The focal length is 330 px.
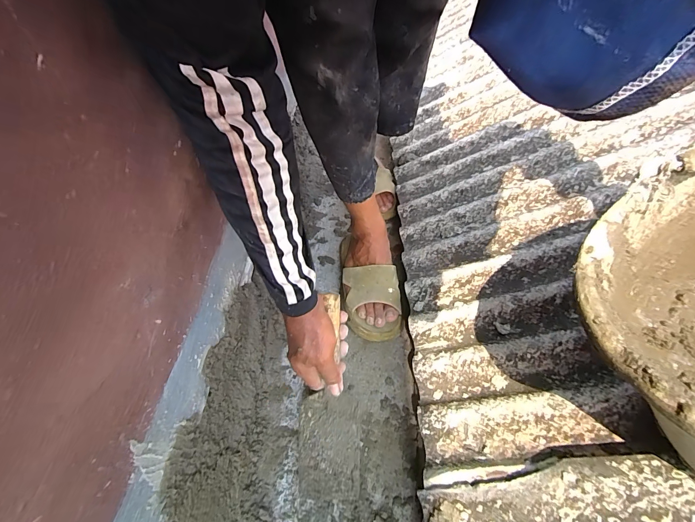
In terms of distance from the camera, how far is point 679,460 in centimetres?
30.2

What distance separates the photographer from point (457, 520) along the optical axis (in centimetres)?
36.5

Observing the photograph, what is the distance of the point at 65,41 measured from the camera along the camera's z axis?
201 millimetres

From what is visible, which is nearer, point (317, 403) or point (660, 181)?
point (660, 181)

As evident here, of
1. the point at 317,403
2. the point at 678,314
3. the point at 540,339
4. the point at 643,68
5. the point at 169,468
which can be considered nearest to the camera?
the point at 643,68

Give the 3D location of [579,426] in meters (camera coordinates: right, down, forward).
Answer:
(0.264, 0.188, 0.371)

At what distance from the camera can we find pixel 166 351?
321 mm

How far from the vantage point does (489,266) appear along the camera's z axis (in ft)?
1.77

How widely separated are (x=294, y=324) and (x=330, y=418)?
0.17m

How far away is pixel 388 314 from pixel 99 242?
47.8 centimetres

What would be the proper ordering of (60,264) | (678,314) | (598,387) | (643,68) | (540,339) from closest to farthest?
1. (643,68)
2. (60,264)
3. (678,314)
4. (598,387)
5. (540,339)

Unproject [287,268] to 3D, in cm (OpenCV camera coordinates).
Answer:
(-6.9, 0.9, 37.7)

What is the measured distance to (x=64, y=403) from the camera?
0.21 meters

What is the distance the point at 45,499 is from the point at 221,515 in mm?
287

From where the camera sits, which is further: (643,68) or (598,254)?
(598,254)

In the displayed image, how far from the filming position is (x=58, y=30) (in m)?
0.20

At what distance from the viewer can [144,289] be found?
11.19 inches

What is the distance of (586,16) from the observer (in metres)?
0.13

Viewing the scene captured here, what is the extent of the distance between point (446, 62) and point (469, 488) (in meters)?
1.28

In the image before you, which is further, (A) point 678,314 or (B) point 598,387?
(B) point 598,387

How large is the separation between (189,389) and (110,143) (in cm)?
26.9

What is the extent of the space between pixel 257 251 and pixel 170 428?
0.666 feet

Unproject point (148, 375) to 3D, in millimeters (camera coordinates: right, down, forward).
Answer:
(-179, 103, 293)
